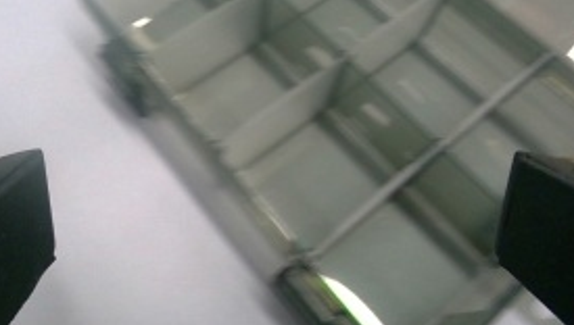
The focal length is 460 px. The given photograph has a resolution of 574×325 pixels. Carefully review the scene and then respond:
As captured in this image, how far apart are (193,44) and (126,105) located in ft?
0.159

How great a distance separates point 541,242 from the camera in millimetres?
87

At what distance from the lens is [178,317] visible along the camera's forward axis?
0.578ft

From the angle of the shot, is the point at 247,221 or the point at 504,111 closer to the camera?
the point at 247,221

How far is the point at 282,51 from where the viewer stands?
0.219 m

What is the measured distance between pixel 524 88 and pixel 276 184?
12.8 centimetres

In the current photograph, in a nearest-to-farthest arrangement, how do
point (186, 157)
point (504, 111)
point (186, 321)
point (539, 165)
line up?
point (539, 165) → point (186, 321) → point (186, 157) → point (504, 111)

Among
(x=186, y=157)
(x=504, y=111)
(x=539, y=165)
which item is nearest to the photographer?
(x=539, y=165)

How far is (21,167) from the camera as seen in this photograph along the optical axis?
0.244ft

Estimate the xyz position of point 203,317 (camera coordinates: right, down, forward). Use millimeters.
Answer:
(-33, 61, 177)

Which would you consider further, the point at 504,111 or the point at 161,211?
the point at 504,111

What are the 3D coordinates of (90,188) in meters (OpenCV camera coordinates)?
(-0.086, 0.012, 0.190)

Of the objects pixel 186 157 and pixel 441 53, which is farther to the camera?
pixel 441 53

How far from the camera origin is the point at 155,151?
7.88 inches

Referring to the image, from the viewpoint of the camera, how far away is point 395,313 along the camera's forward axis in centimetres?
18.6

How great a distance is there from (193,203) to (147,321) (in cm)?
5.1

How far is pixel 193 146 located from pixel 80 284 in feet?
0.244

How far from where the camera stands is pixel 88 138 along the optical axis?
199mm

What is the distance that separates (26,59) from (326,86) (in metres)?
0.149

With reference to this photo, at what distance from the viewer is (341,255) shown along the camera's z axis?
0.627ft

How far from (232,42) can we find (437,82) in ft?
0.327

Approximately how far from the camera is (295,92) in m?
0.169

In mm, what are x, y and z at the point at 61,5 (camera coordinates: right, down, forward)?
(-119, -83, 223)
